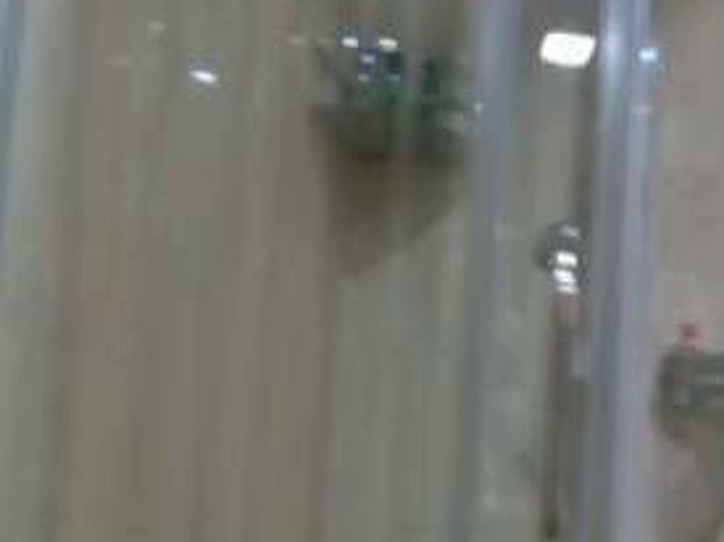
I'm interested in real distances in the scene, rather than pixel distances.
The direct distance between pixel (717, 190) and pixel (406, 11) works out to 0.48 m.
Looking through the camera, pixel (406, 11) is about 1.34 m away.
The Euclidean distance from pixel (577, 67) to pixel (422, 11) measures 0.24 m.
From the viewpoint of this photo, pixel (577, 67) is 1.25 m away.
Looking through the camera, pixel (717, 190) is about 1.19 m away.
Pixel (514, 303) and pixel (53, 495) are 0.78 m apart.
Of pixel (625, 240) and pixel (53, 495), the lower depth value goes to pixel (53, 495).
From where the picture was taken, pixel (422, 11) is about 1.34 m away.
